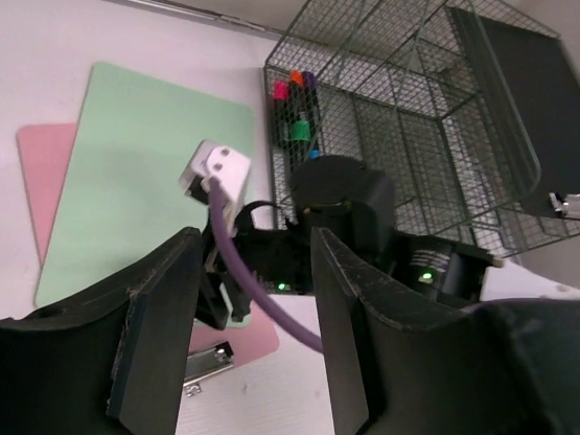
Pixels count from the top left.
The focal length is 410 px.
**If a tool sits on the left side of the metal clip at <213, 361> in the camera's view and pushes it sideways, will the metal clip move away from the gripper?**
No.

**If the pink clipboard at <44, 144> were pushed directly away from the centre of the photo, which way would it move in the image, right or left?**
Left.

